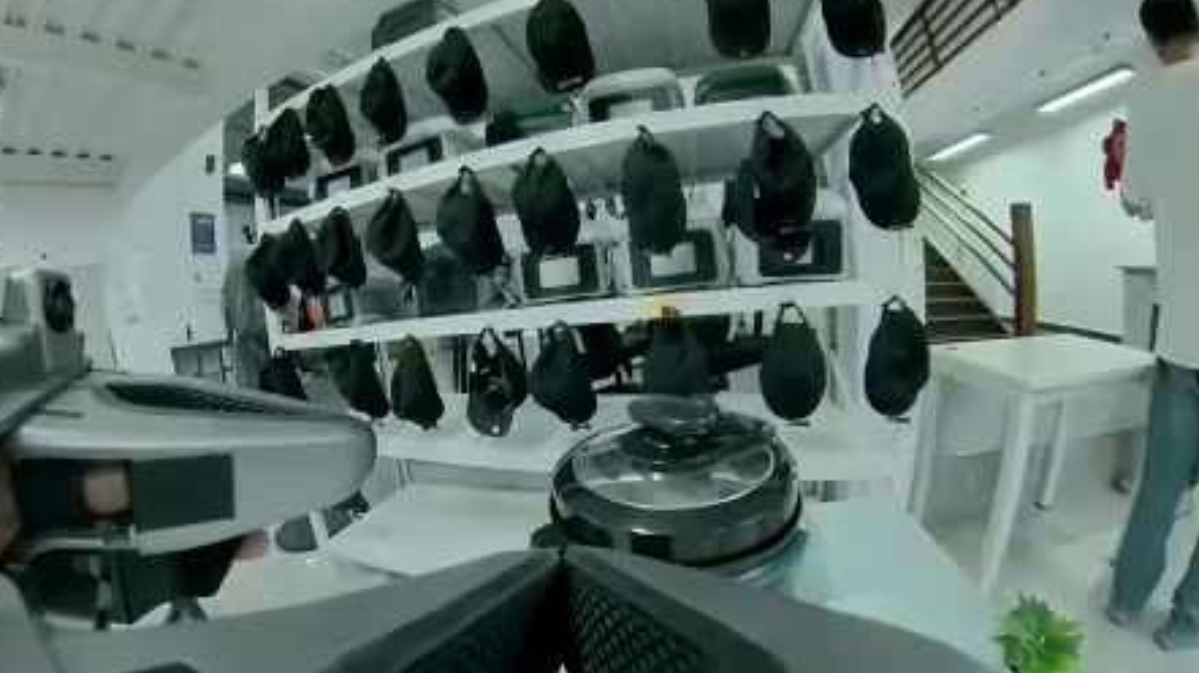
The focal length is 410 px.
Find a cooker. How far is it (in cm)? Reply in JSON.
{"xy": [679, 487], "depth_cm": 33.7}
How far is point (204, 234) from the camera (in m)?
3.41
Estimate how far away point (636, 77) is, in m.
1.02
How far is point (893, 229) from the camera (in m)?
0.72
